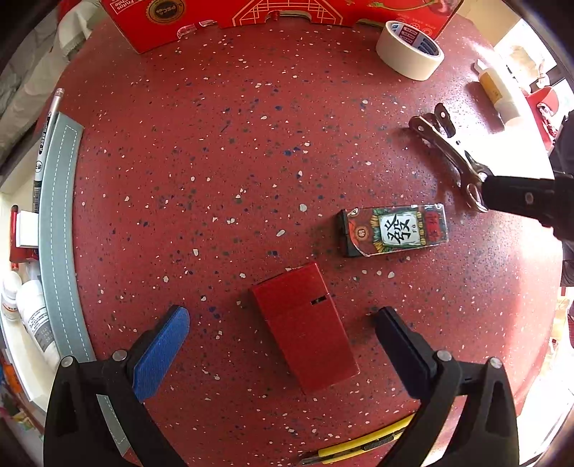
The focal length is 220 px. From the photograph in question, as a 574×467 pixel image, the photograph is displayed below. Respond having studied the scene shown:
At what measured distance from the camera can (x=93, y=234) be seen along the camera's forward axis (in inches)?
4.47

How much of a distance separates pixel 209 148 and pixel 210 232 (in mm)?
49

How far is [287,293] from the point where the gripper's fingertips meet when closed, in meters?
0.034

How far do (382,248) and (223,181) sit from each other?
8.9 centimetres

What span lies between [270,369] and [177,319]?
58mm

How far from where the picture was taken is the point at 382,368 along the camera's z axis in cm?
11.0

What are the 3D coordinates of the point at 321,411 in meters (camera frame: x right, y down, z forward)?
(0.026, 0.105, 0.109)

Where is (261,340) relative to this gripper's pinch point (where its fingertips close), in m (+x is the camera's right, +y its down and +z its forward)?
(-0.011, 0.016, -0.020)

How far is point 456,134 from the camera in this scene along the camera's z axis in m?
0.098

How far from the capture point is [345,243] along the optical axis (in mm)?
104

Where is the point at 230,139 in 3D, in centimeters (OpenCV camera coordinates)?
(-2.9, -6.0, 11.4)

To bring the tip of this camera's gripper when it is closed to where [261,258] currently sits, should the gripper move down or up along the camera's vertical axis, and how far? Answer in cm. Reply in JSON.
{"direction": "up", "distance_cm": 2.8}

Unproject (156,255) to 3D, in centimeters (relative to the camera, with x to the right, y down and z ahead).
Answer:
(-7.1, 0.6, 11.2)

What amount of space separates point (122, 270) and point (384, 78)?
22.4 centimetres

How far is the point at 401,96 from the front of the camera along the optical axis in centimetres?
11.4

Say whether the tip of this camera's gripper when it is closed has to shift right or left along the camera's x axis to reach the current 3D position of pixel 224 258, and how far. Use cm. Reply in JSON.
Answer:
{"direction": "left", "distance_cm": 2.9}

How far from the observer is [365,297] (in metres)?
0.111

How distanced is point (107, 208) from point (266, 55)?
0.512 feet

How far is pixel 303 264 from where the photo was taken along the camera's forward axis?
11.1cm

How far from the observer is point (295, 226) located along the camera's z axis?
0.112 meters

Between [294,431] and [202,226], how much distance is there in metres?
0.144

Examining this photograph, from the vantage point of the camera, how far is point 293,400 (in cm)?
11.0
